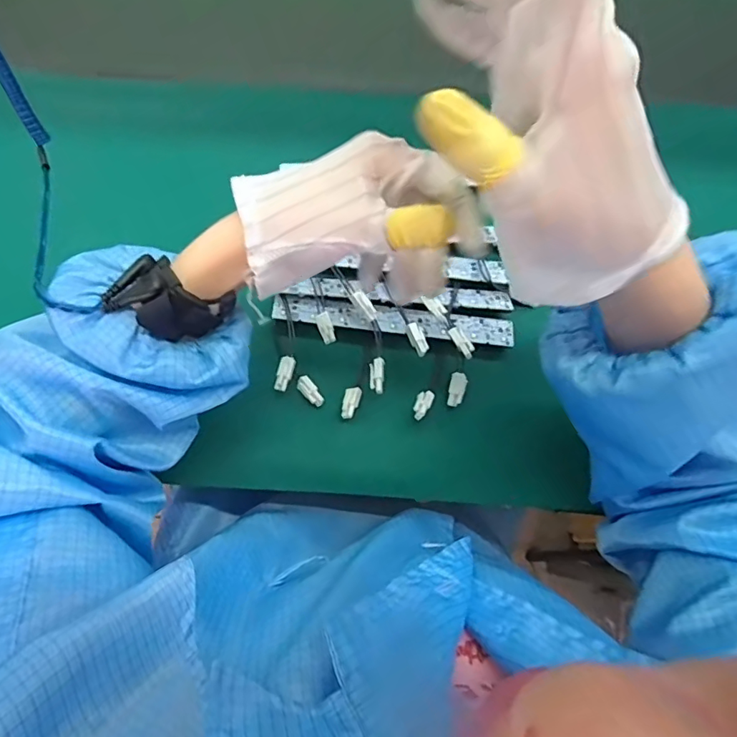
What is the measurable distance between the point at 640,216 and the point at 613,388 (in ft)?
0.280

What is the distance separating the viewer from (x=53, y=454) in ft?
0.808

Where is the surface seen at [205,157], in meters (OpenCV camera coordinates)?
(-0.170, -0.216, 0.503)

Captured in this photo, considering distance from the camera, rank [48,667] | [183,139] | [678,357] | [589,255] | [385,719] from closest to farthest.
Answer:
[48,667] < [385,719] < [589,255] < [678,357] < [183,139]

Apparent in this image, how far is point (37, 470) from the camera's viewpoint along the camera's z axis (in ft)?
0.794

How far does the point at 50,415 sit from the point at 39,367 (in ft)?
0.091

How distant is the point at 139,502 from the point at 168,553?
0.127 meters

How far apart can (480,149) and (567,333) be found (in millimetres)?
140

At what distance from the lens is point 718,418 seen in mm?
287

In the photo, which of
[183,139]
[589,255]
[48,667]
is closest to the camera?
[48,667]

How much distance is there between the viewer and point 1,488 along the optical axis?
0.750 ft

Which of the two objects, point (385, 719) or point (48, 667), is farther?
point (385, 719)

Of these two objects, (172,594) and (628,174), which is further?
(172,594)

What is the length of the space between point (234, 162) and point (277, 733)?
1.624 ft

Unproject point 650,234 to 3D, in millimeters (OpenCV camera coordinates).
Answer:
(103, -50, 208)

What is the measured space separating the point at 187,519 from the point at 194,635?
0.214 meters

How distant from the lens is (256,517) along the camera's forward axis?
36.8cm

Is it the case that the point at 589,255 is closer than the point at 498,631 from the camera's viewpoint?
Yes

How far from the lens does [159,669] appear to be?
205 mm

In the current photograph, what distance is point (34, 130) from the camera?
312 mm

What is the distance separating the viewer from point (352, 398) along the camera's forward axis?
0.392 m

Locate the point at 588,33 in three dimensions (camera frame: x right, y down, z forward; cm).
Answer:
(6.9, -10.8, 17.8)

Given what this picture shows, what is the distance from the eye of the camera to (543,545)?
113.0 centimetres
